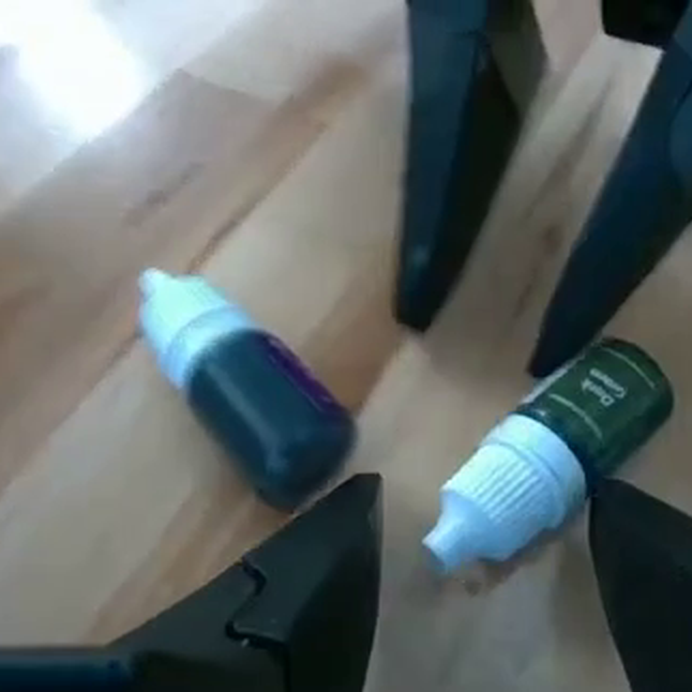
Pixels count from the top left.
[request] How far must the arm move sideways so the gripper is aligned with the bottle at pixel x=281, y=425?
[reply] It comes to 3.4 cm to the left.
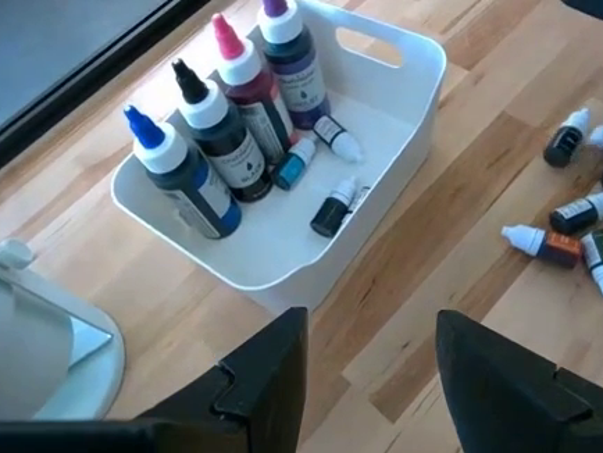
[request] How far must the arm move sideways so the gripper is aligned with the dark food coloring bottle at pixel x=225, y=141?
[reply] It comes to 8.4 cm to the left.
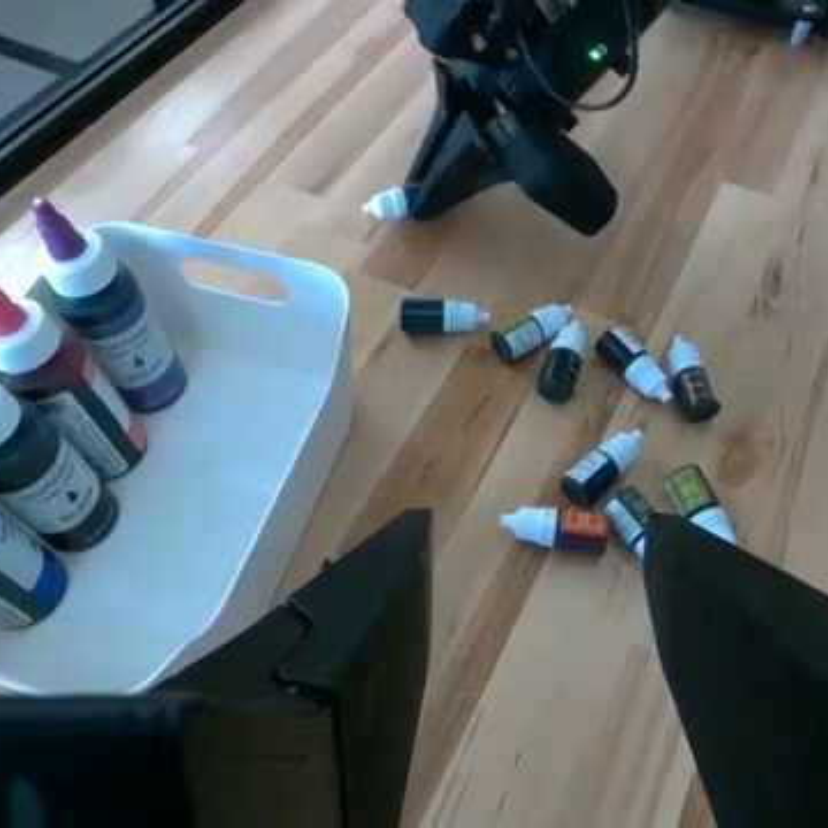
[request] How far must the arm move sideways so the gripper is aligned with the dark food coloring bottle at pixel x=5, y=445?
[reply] It comes to 18.9 cm to the left.
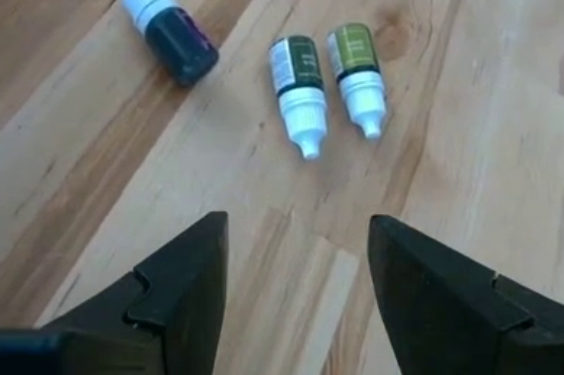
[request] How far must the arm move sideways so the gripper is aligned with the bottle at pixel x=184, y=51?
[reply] It comes to 4.0 cm to the left.
